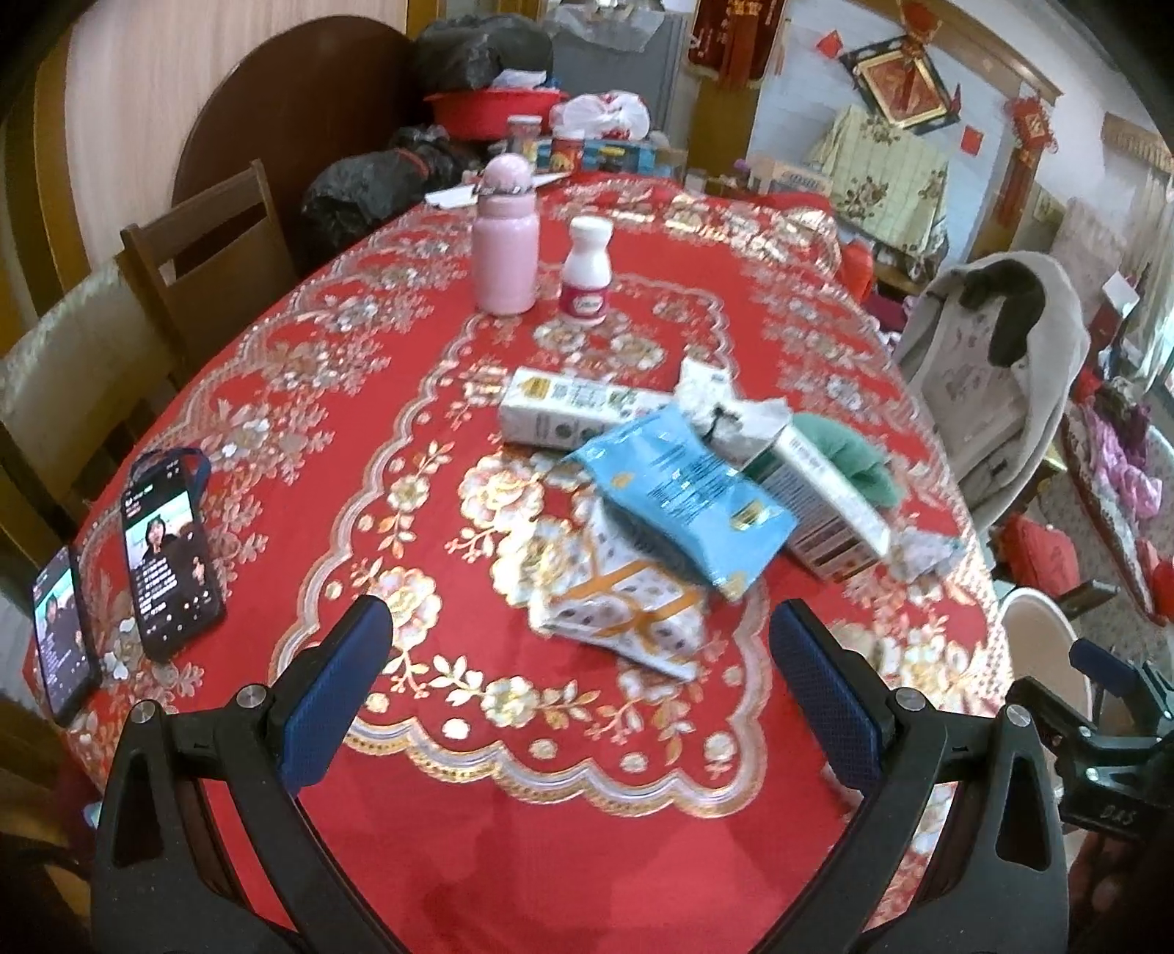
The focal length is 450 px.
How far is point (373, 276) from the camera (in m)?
0.51
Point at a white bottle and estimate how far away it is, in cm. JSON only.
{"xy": [588, 266], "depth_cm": 40.0}
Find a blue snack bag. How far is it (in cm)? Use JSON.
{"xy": [650, 465], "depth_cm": 24.3}
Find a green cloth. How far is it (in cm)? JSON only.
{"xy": [858, 459], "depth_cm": 27.8}
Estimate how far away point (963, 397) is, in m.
0.71
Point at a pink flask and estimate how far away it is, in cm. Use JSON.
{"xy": [507, 203], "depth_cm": 35.7}
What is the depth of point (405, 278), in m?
0.50
